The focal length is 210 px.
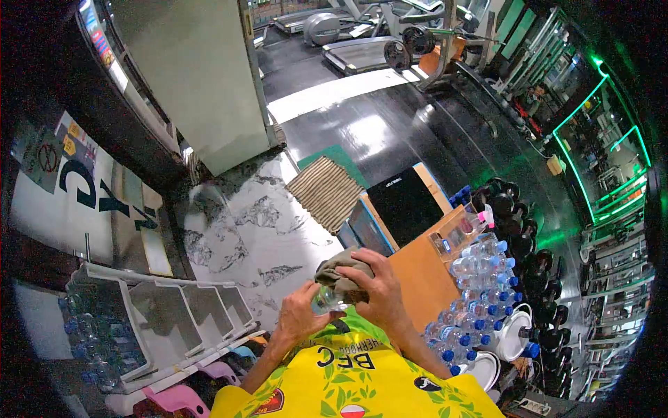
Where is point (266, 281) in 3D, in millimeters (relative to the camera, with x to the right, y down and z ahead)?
(-455, 461, 1360)

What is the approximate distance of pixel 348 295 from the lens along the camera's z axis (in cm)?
33.7

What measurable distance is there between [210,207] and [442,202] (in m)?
1.580

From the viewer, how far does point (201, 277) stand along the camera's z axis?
1.312 meters

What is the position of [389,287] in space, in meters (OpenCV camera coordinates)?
(0.091, 0.118, 0.325)

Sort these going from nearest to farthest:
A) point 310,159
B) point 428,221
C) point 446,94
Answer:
point 428,221
point 310,159
point 446,94

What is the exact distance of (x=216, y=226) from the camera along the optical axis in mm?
1469

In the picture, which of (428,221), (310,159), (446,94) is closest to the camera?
(428,221)

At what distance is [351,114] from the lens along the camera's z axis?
1843 millimetres

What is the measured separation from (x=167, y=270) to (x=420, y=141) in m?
2.351

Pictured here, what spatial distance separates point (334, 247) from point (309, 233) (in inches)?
7.95

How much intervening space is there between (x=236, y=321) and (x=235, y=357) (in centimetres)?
44.9

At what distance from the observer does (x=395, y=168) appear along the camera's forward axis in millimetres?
1750

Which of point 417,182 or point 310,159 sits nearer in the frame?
point 417,182

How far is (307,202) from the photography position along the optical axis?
5.056 ft

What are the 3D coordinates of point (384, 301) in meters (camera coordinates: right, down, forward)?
(0.082, 0.139, 0.316)

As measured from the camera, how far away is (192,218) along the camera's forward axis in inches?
57.61

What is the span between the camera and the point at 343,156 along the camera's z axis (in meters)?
1.723

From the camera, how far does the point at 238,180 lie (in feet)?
5.170

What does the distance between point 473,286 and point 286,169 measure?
57.48 inches

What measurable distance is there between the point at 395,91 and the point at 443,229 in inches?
75.40
